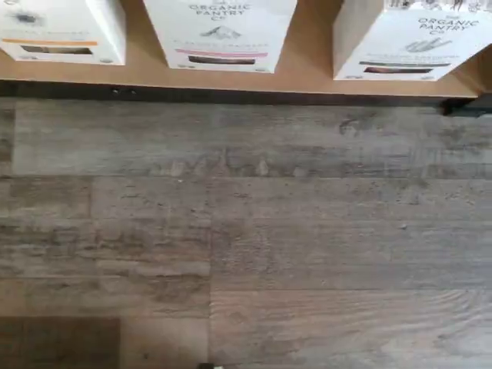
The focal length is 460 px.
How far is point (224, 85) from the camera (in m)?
0.534
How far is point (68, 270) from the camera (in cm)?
57.1
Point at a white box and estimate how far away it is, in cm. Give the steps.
Pixel: (205, 34)
Edge pixels: (157, 36), (284, 36)
Span in the image = 284 - 157 = 127 px
Real span ~ 11.8 cm
Depth = focal length * real span / span in the image = 460 * 11.8 / 127 = 42.7 cm
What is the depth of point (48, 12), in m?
0.398
